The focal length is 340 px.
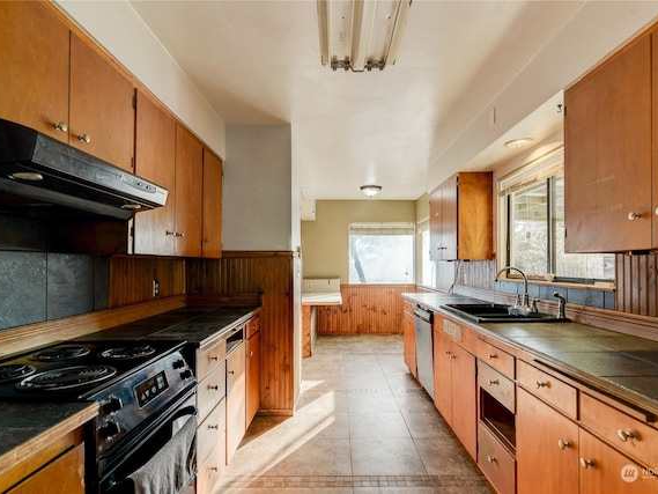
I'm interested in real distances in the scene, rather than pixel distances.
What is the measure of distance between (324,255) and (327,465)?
4414mm

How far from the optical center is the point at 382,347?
5166 mm

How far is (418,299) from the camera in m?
3.54

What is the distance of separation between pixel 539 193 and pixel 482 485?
2088 millimetres

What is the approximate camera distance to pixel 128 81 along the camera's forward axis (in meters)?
1.68

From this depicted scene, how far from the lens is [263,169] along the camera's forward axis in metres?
2.96

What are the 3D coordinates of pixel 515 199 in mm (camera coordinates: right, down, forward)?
(1656, -421, 2947)

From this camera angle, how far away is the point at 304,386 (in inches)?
140

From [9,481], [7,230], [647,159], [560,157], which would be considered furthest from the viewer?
[560,157]

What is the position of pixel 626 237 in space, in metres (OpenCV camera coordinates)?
(1.17, -0.04, 1.29)

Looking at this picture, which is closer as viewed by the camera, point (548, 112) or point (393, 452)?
point (548, 112)

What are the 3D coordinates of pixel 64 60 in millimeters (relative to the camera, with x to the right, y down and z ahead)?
(-991, -697, 1281)

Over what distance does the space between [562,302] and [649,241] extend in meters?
1.01

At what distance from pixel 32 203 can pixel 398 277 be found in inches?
226

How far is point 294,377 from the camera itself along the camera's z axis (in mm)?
2963

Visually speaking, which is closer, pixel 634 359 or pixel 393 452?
pixel 634 359

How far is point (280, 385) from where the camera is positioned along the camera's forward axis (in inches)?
114

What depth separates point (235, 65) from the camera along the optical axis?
2.06 metres

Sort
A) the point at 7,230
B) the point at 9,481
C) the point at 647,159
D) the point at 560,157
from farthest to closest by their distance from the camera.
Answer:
the point at 560,157
the point at 7,230
the point at 647,159
the point at 9,481

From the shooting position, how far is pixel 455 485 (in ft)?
6.49

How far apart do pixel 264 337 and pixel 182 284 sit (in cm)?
84

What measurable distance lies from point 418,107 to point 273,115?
3.77 feet

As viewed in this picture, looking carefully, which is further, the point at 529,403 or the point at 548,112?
the point at 548,112
